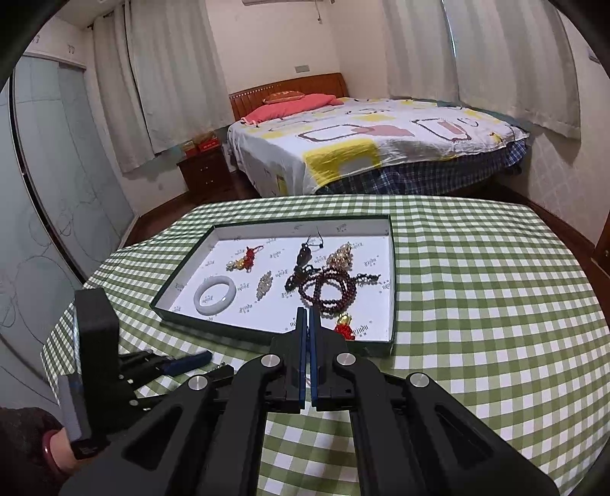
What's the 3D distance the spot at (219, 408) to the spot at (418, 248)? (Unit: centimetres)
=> 32.2
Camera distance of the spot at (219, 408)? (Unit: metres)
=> 0.061
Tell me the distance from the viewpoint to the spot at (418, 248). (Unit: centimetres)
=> 31.5
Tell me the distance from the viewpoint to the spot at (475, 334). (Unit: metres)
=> 0.193
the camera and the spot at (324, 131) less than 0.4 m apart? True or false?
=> false
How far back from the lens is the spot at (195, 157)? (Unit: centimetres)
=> 185.8
